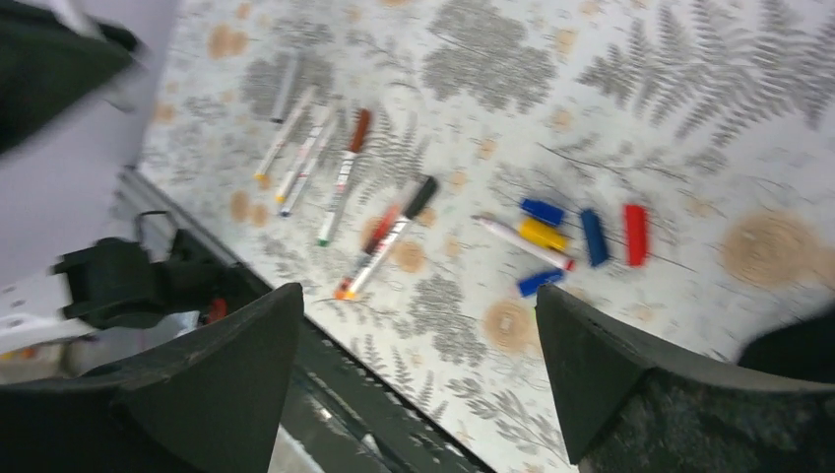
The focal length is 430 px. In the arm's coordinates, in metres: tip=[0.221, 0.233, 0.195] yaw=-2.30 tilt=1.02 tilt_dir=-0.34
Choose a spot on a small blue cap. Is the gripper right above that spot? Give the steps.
Small blue cap: pixel (548, 214)
Going straight down, the gripper lands at: (557, 271)
Gap right in the image ≈ -0.006 m
Gap up in the image ≈ 0.041 m
Image right, in the arm's axes = (cos(yaw), sin(yaw)) = (cos(-2.30), sin(-2.30)) = (-0.666, -0.746)
Image up, in the arm's axes = (-sin(yaw), cos(yaw)) = (0.746, -0.666)
Move = gap right * image right + gap up * image up = -0.006 * (-0.666, -0.746) + 0.041 * (0.746, -0.666) = (0.035, -0.023) m
Goal = tip + move = (0.221, 0.233) + (0.035, -0.023) = (0.256, 0.210) m
Distance to move = sqrt(0.035^2 + (-0.023)^2) = 0.042 m
Lined up (within 0.02 m)? 0.042 >= 0.02, so no
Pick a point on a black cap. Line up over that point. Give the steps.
Black cap: pixel (427, 189)
Going straight down, the gripper lands at: (557, 271)
Gap right in the image ≈ -0.109 m
Gap up in the image ≈ 0.066 m
Image right, in the arm's axes = (cos(yaw), sin(yaw)) = (cos(-2.30), sin(-2.30)) = (-0.666, -0.746)
Image up, in the arm's axes = (-sin(yaw), cos(yaw)) = (0.746, -0.666)
Move = gap right * image right + gap up * image up = -0.109 * (-0.666, -0.746) + 0.066 * (0.746, -0.666) = (0.122, 0.037) m
Goal = tip + move = (0.221, 0.233) + (0.122, 0.037) = (0.343, 0.270) m
Distance to move = sqrt(0.122^2 + 0.037^2) = 0.127 m
Already lined up (within 0.02 m)? 0.127 >= 0.02, so no
